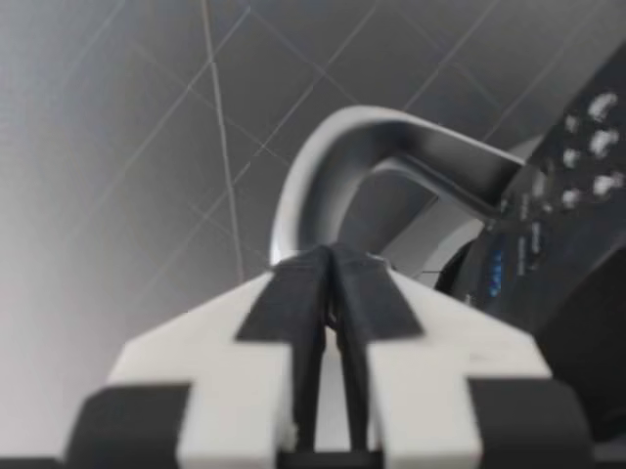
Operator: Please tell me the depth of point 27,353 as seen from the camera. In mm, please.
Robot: Point 27,353 sits about 348 millimeters away.
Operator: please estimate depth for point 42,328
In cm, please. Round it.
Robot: About 34 centimeters.
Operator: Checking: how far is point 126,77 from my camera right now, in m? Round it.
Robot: The camera is 0.31 meters from point 126,77.
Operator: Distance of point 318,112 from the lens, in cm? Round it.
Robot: Around 33 centimeters.
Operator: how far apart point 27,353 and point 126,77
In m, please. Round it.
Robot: Just about 0.16 meters.
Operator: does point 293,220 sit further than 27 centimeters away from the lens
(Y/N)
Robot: N
